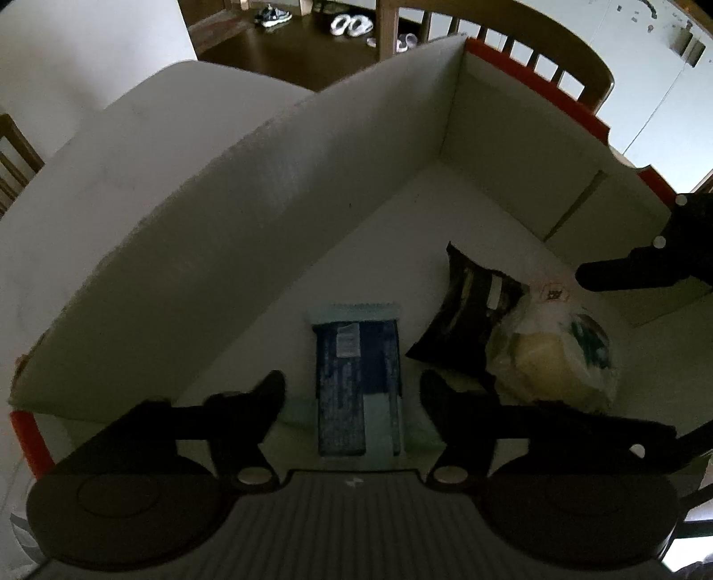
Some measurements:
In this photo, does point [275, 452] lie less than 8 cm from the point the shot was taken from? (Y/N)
N.
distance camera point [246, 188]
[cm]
About 11 cm.
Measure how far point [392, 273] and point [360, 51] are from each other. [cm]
About 187 cm, straight-line.
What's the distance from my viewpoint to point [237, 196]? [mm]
Maybe 112 mm.
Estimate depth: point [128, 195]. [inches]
9 in, roughly.
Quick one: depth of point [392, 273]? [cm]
About 20 cm from the camera.
